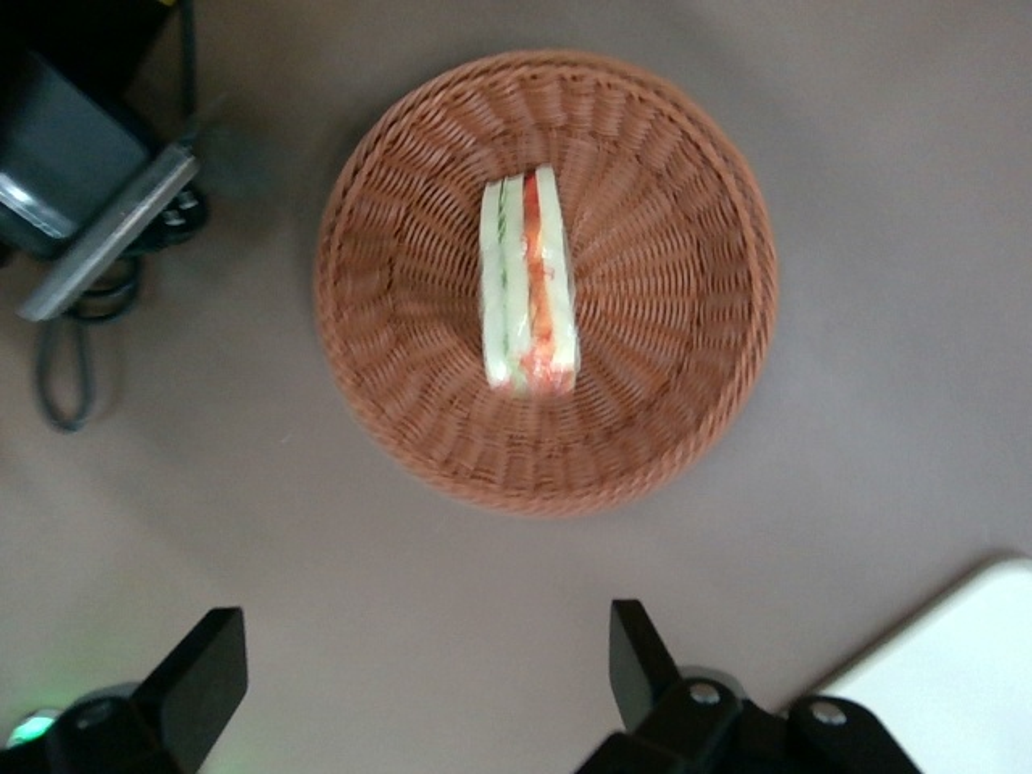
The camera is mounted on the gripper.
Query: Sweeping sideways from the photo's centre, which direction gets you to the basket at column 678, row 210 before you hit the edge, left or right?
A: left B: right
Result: B
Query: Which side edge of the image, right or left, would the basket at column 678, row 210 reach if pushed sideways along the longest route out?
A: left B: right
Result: A
